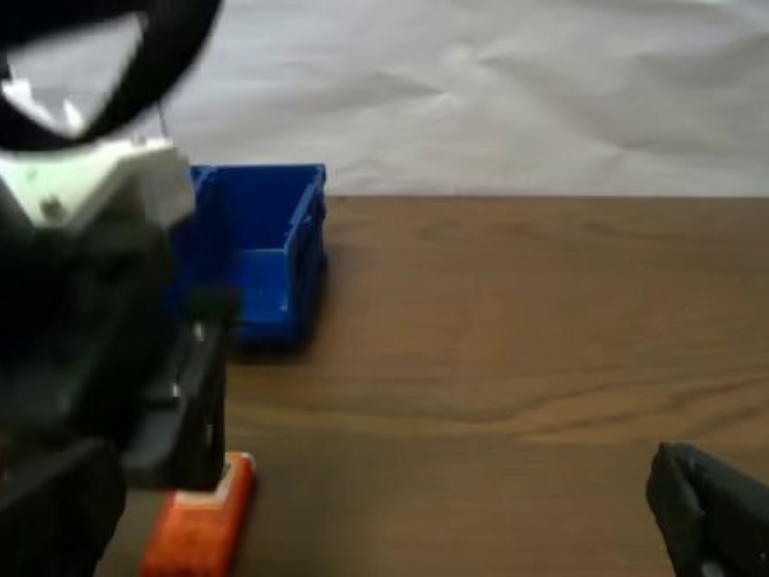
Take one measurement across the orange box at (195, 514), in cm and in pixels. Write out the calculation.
Physical size ≈ 3.9 cm
Endpoints: (164, 504), (241, 530)
Size in pixels = √((241 − 164)² + (530 − 504)²) = 81 px
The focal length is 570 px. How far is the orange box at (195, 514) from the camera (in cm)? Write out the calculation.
Depth = focal length × physical size / size in pixels = 570 × 3.9 / 81 = 27.4 cm
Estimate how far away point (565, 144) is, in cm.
56.1
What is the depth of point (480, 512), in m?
0.280
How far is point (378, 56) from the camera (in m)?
0.525
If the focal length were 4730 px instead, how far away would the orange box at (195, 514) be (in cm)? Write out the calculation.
Depth = focal length × physical size / size in pixels = 4730 × 3.9 / 81 = 227.7 cm
